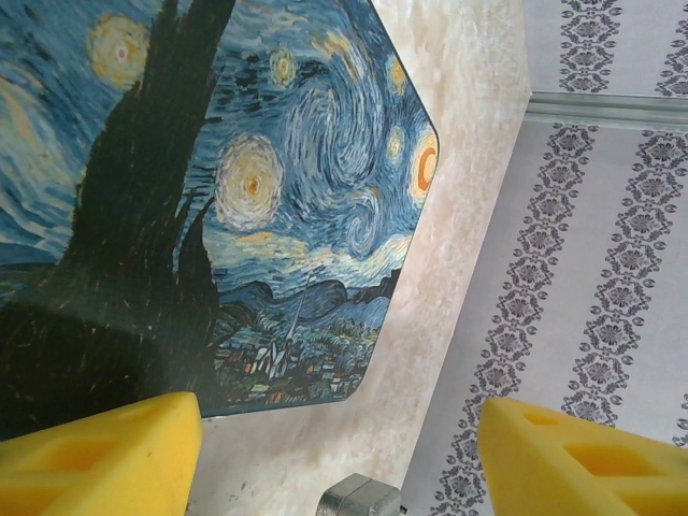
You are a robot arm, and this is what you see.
* **d(the spot at pixel (143, 334), the spot at pixel (70, 86)) (cm):** 5
* **the spot at pixel (143, 334) depth from viewpoint (cm):** 9
* **depth at the spot at pixel (55, 419) (cm):** 8
* **distance the spot at pixel (639, 363) to the spot at pixel (297, 132) (cm):** 68
* **nearest to cam (the spot at pixel (56, 63)|the spot at pixel (459, 65)):** spot at pixel (56, 63)
